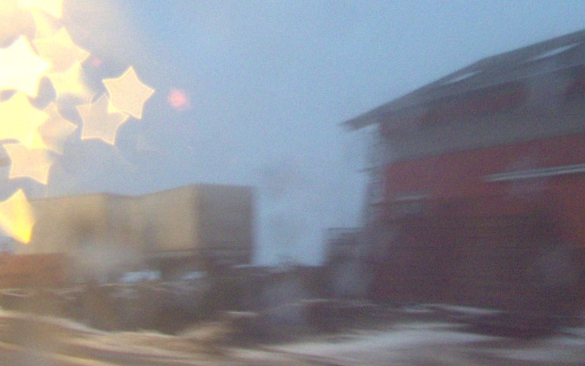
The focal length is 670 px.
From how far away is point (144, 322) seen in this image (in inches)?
601

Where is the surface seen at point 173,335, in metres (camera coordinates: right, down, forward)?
(-2.72, 3.40, 15.28)

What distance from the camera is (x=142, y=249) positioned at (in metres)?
18.7

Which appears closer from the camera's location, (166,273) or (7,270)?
(7,270)

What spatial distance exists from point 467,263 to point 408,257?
1268 millimetres

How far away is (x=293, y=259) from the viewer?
1760 cm

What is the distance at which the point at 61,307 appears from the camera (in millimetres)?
13920

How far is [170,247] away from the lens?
60.7ft

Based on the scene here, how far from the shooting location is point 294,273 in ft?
57.9

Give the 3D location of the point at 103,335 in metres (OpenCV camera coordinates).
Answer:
(-3.92, 3.11, 14.00)

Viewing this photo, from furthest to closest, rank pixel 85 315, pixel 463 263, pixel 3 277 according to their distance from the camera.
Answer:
pixel 3 277
pixel 85 315
pixel 463 263

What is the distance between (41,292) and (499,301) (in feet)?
31.2

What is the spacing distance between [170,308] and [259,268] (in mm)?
3094

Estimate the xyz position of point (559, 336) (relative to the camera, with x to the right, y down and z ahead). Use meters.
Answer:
(3.60, 2.02, 8.71)

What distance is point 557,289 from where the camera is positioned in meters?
9.39

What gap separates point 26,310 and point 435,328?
338 inches

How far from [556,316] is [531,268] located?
120 centimetres

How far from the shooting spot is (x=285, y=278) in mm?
17632

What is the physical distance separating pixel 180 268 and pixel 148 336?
322 cm

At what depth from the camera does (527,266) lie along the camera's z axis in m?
10.5

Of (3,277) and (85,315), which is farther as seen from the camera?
(3,277)

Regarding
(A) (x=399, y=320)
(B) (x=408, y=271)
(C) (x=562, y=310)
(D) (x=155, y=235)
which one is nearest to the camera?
(A) (x=399, y=320)

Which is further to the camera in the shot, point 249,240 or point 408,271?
point 249,240
